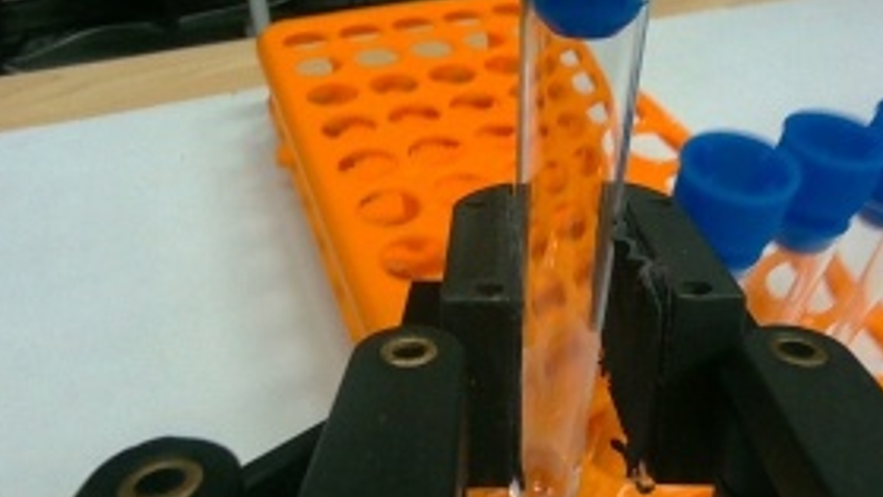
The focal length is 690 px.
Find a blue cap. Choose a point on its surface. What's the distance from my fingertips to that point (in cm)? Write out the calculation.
Where the fingertips would meet: pixel (555, 268), depth ≈ 11.4 cm
Blue cap: pixel (840, 150), depth ≈ 10.8 cm
Forward = object depth − fingertip depth = 10.8 − 11.4 = -0.6 cm
Right of the fingertips ≈ 4.4 cm
Down from the fingertips ≈ -1.9 cm
Distance = √(forward² + right² + down²) = √((-0.6)² + 4.4² + (-1.9)²) = 4.8 cm
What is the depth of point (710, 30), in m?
0.412
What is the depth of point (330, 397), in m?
0.203
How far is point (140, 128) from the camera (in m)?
0.304
